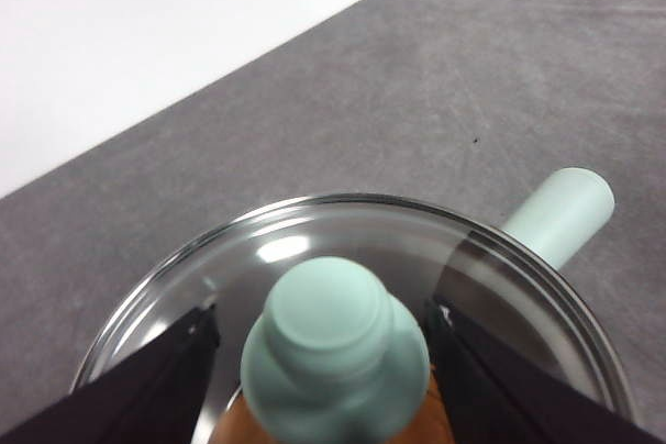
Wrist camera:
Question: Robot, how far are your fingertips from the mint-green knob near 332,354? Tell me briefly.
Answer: The gap from the gripper tips to the mint-green knob near 332,354 is around 0.6 inches.

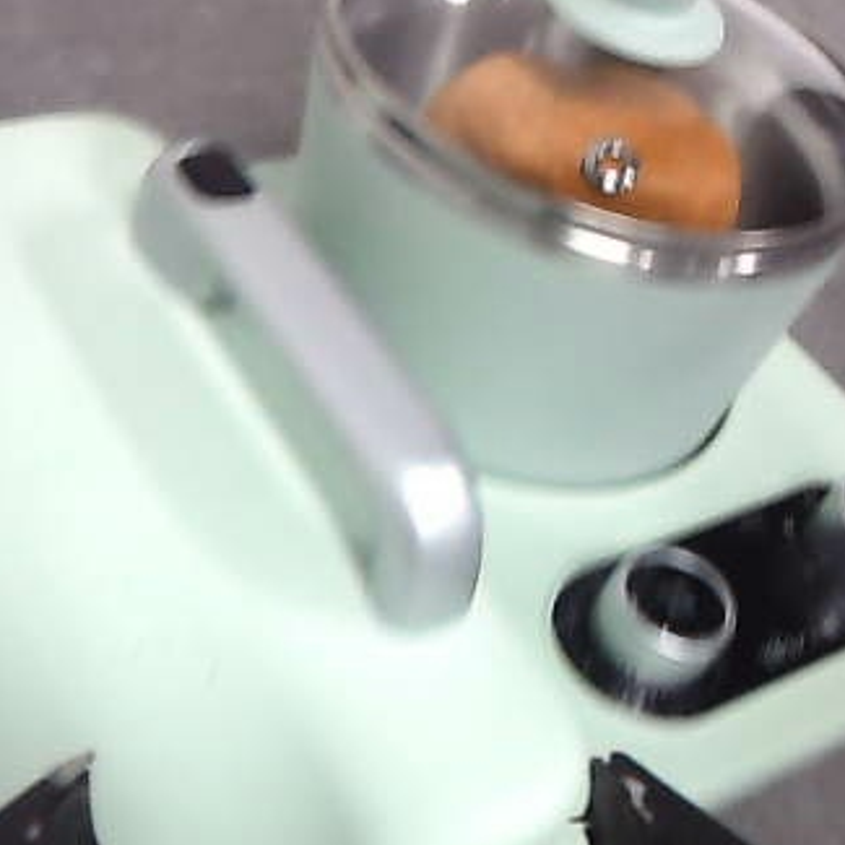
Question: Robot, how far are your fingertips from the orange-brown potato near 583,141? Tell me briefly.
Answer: The gap from the gripper tips to the orange-brown potato near 583,141 is around 9.2 inches.

